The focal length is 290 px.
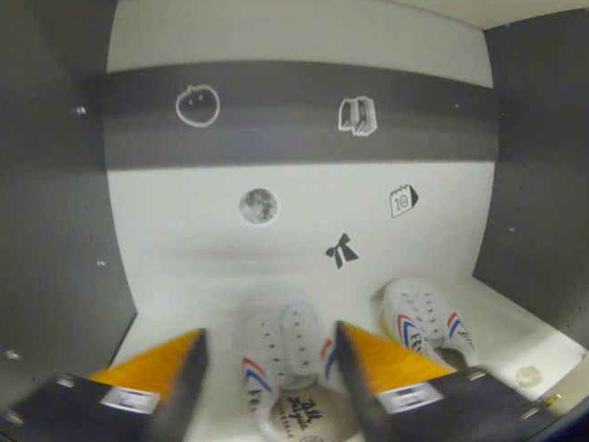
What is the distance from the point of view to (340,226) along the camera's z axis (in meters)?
0.317

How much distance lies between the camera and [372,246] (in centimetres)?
33.8

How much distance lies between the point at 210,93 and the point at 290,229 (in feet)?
0.581

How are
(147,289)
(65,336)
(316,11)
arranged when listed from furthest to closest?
1. (147,289)
2. (316,11)
3. (65,336)

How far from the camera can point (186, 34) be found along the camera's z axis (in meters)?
0.208

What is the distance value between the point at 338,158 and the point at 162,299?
10.69 inches

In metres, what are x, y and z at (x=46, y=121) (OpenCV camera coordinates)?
(-0.186, -0.078, 0.143)

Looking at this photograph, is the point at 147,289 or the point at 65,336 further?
the point at 147,289

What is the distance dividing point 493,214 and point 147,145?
46.1 cm

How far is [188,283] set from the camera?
30.5 cm

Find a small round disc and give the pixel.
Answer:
[528,377]

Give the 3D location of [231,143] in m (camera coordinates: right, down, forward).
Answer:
(-0.060, -0.083, 0.259)

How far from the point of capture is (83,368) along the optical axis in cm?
17.7

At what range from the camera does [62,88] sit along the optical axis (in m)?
0.152

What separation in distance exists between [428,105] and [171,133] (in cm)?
28.7

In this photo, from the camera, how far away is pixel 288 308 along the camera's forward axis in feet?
1.064

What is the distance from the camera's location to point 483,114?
0.308 meters
